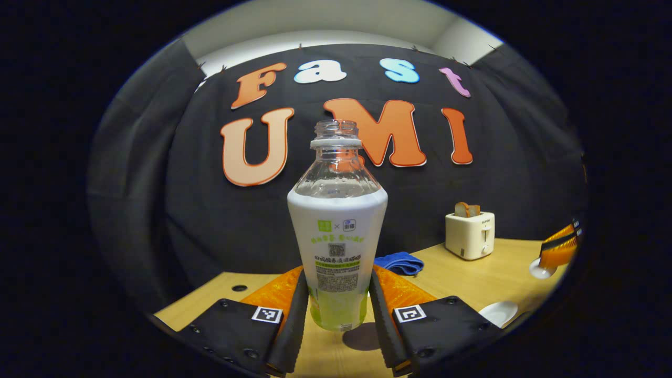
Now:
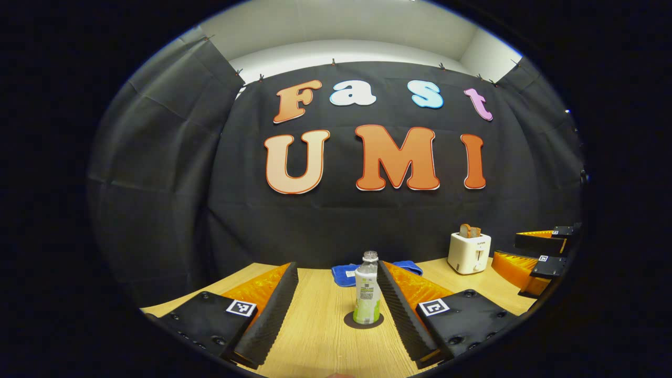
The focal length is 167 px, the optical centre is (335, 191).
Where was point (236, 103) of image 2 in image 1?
[195, 96]
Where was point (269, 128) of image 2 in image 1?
[226, 115]
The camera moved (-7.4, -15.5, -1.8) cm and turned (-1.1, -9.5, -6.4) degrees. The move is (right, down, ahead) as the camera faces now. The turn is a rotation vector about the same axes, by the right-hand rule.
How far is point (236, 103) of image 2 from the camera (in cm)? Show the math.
Match in image 1: (195, 96)
Lens distortion: too large to triangulate
Depth ≈ 75.6 cm
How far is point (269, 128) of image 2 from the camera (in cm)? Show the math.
Match in image 1: (226, 115)
Lens distortion: too large to triangulate
Depth ≈ 71.5 cm
